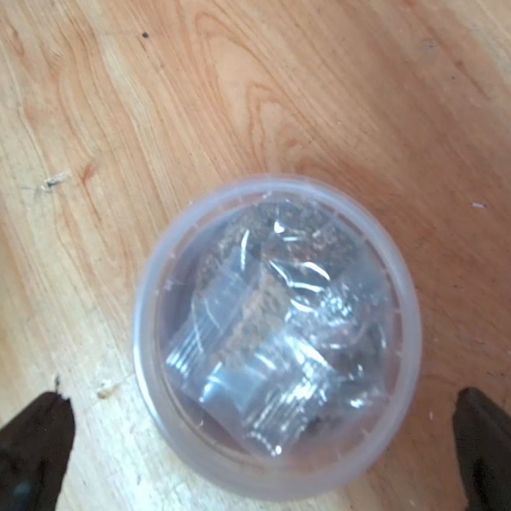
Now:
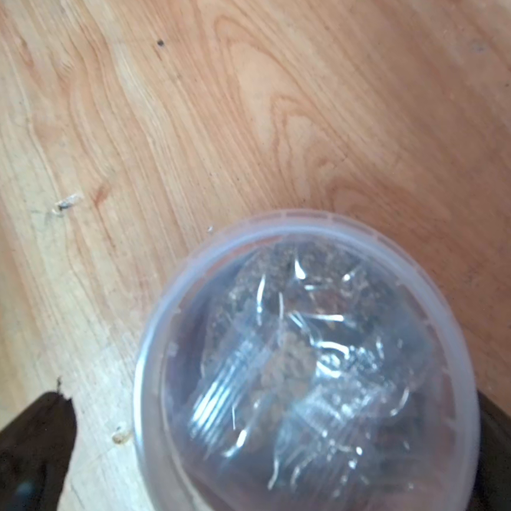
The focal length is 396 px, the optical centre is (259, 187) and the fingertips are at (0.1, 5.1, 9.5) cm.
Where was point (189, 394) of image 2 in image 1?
[179, 325]
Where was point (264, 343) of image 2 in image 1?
[247, 284]
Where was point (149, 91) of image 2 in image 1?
[134, 78]
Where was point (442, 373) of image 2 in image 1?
[394, 312]
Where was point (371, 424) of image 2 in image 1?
[334, 351]
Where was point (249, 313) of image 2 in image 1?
[234, 259]
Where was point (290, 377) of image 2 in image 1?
[267, 312]
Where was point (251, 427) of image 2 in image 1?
[233, 353]
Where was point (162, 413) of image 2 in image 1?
[158, 345]
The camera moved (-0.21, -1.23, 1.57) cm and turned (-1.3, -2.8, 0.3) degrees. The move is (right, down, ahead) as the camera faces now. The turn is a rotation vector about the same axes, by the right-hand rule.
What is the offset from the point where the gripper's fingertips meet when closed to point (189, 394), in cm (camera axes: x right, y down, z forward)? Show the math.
In image 1: (179, 325)
Lens distortion: small
Without the rotation = (179, 325) rotated by (1.3, 2.8, -0.3) degrees = (200, 314)
Shift in y = 314 - 394 = -80 px
Pixels from centre = 314 - 187 = 127 px
Depth = (focal length * move down - pixels from centre * move ahead) / shift = (396 * (-1.23) - 127 * 1.57) / (-80) = (-487.08 - 199.39) / (-80) = -686.47 / (-80) = 8.6 cm
Right of the camera: about -1.5 cm
Down from the camera: about 4.2 cm
Offset = (right, down, depth) - fingertips = (-1.5, 4.2, 8.6) - (0.1, 5.1, 9.5) = (-1.6, -0.9, -0.9) cm
Would closing now pinch that exact spot? maybe
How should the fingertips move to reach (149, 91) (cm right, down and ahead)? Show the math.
In image 1: (134, 78)
Lens distortion: small, but non-square pixels can throw off triangulation
Estimated depth: about 16.8 cm
Right of the camera: about -4.6 cm
Down from the camera: about -3.8 cm
Offset = (right, down, depth) - fingertips = (-4.6, -3.8, 16.8) - (0.1, 5.1, 9.5) = (-4.7, -8.9, 7.3) cm
Would closing now pinch that exact spot? no
